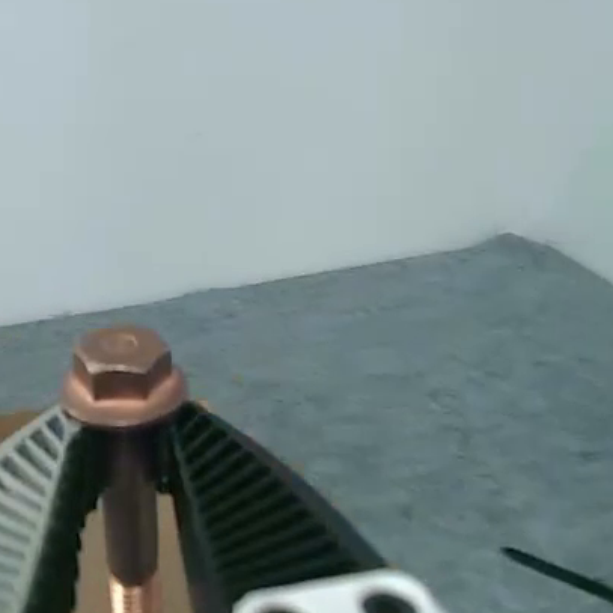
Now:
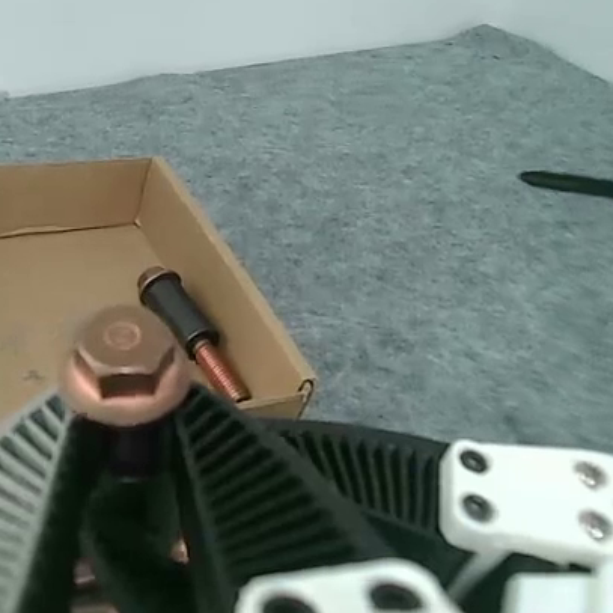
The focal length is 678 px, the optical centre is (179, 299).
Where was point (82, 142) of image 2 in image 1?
hidden
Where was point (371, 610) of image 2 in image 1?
on the gripper
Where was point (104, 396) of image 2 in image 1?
moved
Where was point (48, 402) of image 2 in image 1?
on the gripper
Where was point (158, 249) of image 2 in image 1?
hidden
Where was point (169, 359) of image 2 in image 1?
on the gripper
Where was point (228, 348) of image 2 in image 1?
hidden
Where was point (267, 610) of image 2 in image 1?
on the gripper
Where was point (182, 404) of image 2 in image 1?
on the gripper
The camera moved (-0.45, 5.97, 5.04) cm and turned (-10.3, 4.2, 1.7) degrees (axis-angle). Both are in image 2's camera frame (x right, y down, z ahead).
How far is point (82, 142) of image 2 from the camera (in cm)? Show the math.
In image 1: hidden, so can't triangulate
Depth ≈ 45.0 cm
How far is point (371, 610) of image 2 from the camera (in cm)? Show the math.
In image 1: it moves with the camera, so can't triangulate
Depth ≈ 7.2 cm
